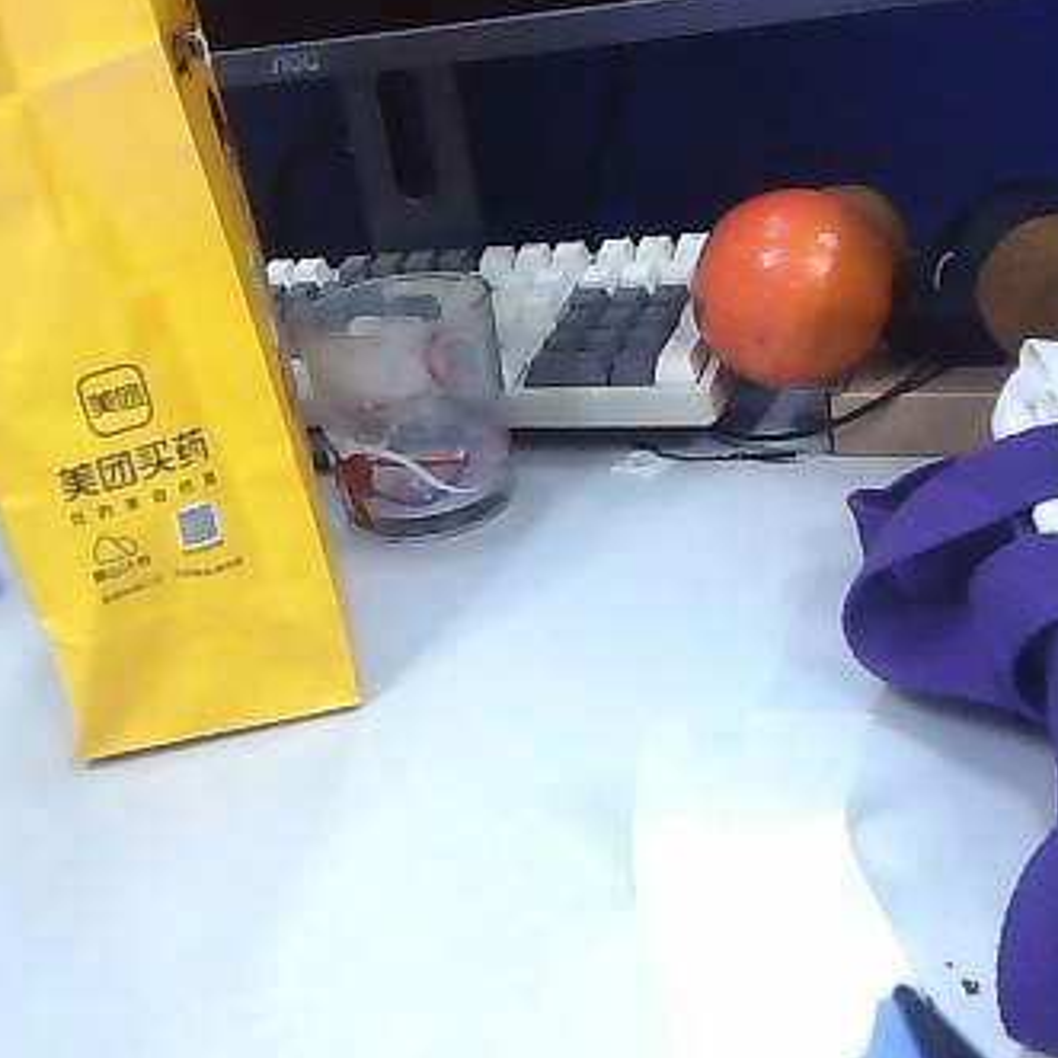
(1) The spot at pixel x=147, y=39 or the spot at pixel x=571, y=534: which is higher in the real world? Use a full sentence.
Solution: Of the spot at pixel x=147, y=39 and the spot at pixel x=571, y=534, the spot at pixel x=147, y=39 is higher.
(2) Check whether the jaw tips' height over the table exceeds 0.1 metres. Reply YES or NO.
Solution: YES.
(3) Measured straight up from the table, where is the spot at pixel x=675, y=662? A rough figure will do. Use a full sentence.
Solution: The spot at pixel x=675, y=662 is 0.00 metres above the table.
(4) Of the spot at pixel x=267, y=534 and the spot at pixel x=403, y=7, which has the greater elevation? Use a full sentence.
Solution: The one that's higher is the spot at pixel x=403, y=7.
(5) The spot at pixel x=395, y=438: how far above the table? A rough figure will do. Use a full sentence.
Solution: The spot at pixel x=395, y=438 is 0.05 metres above the table.
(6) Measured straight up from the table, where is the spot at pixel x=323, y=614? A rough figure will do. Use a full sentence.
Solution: Relative to the table, the height of the spot at pixel x=323, y=614 is 0.04 metres.
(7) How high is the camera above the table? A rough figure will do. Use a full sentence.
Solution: The lens's height over the table is 0.26 metres.
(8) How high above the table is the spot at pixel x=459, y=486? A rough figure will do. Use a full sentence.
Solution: The spot at pixel x=459, y=486 is 0.02 metres above the table.
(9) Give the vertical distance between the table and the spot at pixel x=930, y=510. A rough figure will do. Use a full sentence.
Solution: Measured up from the table, the spot at pixel x=930, y=510 is at 0.05 metres.
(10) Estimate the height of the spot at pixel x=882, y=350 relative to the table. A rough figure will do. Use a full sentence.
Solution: Measured up from the table, the spot at pixel x=882, y=350 is at 0.04 metres.
